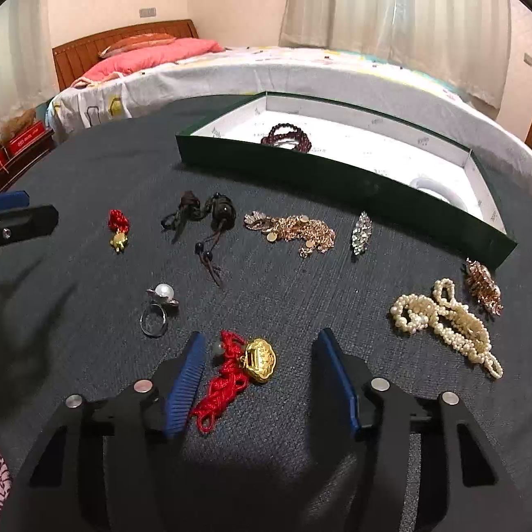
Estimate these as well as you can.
the gold pendant at (259, 360) - width - 2 centimeters
Euclidean the dark table at (94, 172)–the gold pendant at (259, 360) - 31 centimeters
